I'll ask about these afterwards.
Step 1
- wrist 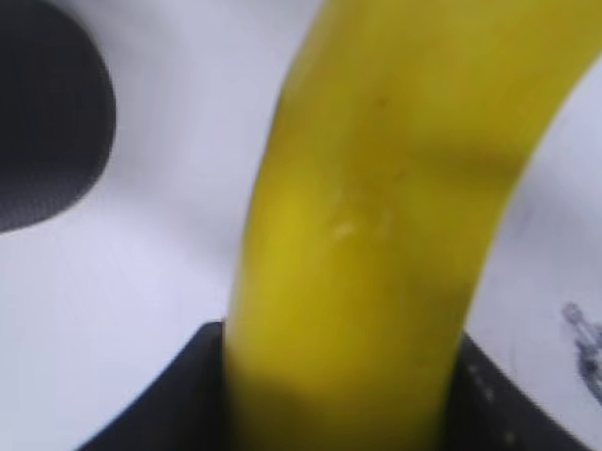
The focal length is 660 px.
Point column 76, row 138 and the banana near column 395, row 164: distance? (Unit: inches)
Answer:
About 5.0 in.
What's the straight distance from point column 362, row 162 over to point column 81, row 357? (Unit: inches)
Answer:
About 6.8 in.
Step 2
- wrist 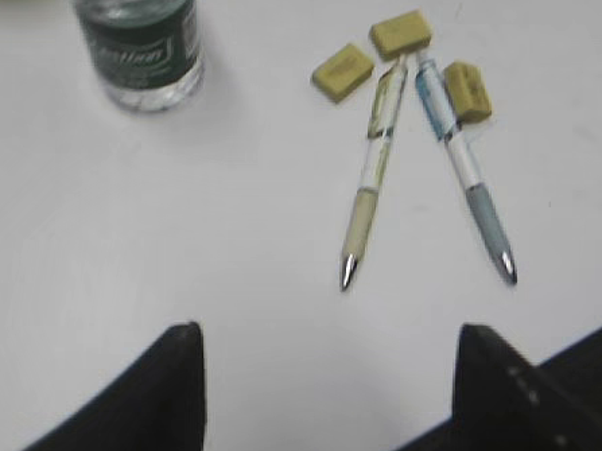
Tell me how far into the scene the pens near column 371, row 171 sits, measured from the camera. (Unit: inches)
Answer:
About 14.2 in.
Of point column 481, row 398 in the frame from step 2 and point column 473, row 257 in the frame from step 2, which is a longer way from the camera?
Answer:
Point column 473, row 257 in the frame from step 2.
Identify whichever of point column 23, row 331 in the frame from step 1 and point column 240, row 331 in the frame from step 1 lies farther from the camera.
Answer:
Point column 23, row 331 in the frame from step 1.
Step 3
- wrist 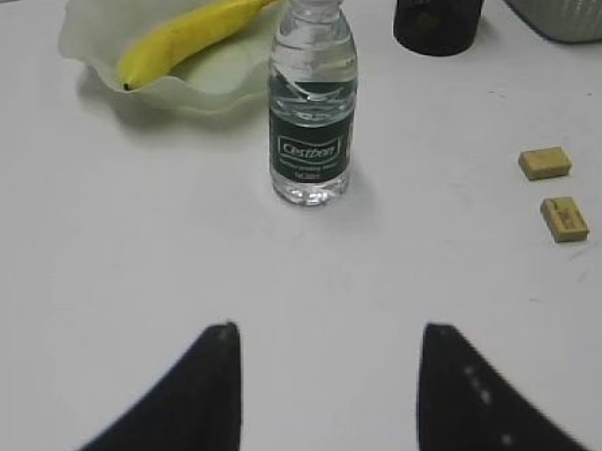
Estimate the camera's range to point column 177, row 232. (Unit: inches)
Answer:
About 18.0 in.
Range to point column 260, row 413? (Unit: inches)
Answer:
About 14.6 in.
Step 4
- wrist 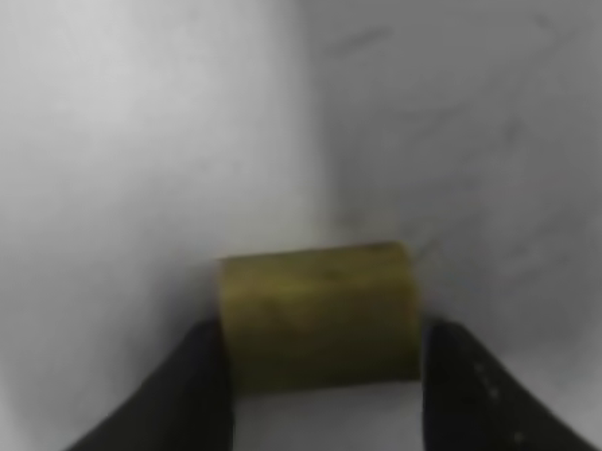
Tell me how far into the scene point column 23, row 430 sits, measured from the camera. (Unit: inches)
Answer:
About 5.2 in.
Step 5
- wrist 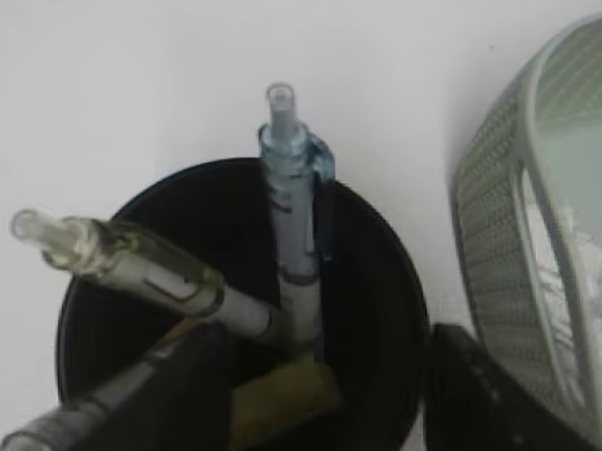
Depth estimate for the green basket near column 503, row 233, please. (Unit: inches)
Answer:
About 8.1 in.
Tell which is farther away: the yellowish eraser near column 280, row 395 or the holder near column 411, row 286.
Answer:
The yellowish eraser.
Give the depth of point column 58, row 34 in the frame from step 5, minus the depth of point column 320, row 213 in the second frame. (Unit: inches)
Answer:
-3.9 in.
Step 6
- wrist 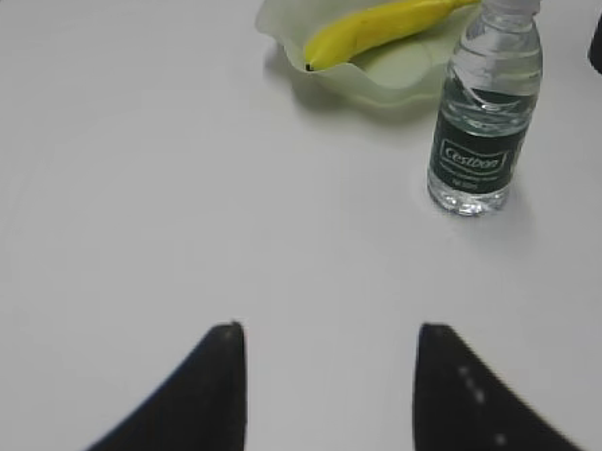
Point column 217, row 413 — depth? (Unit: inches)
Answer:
About 3.7 in.
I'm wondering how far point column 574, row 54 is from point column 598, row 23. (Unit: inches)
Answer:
About 1.3 in.
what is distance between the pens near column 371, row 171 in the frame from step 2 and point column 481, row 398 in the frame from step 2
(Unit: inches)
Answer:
About 10.4 in.
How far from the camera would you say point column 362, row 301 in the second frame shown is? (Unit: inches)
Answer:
About 13.3 in.
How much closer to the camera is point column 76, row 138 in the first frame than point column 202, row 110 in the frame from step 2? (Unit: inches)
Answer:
7.6 in.
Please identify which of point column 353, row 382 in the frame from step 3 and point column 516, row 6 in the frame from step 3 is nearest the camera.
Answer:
Point column 353, row 382 in the frame from step 3.
